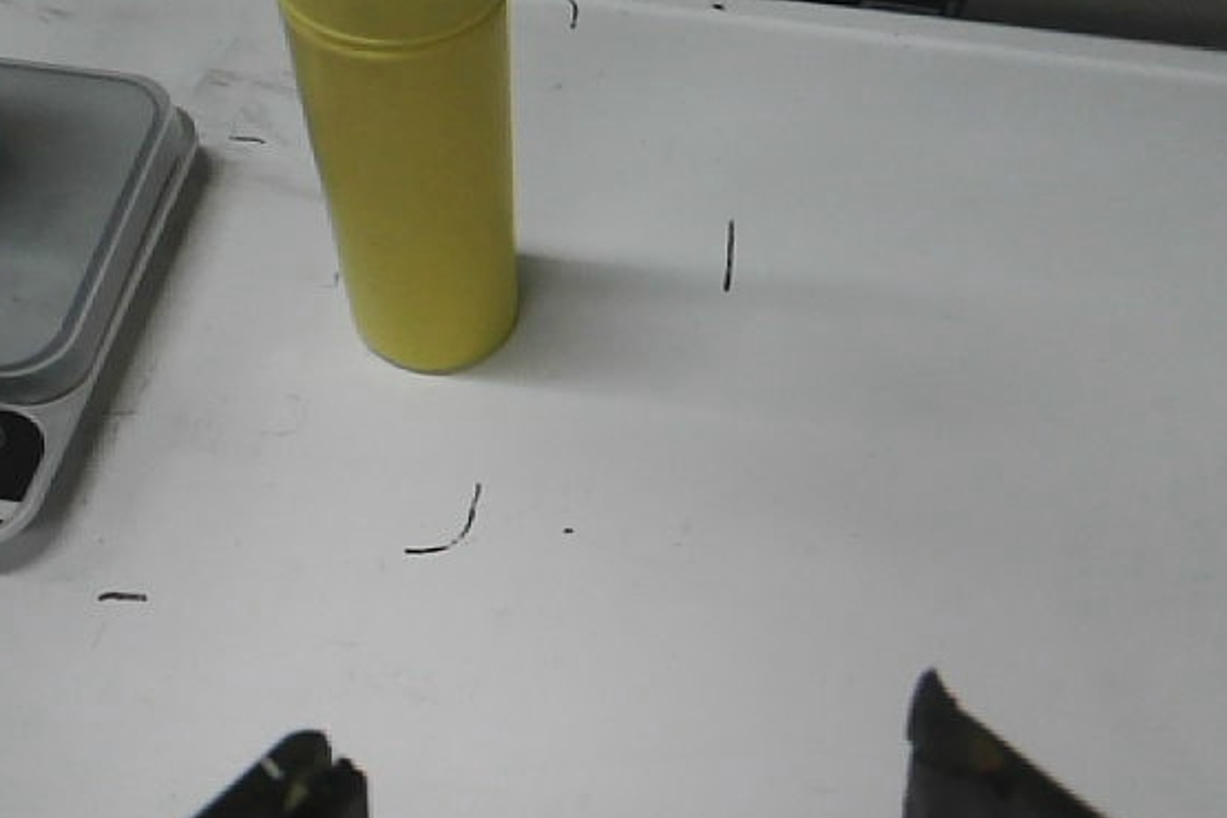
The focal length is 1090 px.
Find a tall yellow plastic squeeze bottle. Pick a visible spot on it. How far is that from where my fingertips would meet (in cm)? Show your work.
Where the fingertips would meet: pixel (635, 801), depth ≈ 11.7 cm
Tall yellow plastic squeeze bottle: pixel (401, 76), depth ≈ 29.8 cm
Ahead = object depth - fingertip depth = 29.8 - 11.7 = 18.1 cm
Right of the fingertips ≈ -5.9 cm
Down from the fingertips ≈ -14.8 cm
Total distance = sqrt(ahead^2 + right^2 + down^2) = sqrt(18.1^2 + (-5.9)^2 + (-14.8)^2) = 24.1 cm
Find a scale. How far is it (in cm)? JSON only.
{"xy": [27, 268], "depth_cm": 38.0}
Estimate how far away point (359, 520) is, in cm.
38.2
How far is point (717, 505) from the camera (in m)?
0.394
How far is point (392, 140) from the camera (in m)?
0.317
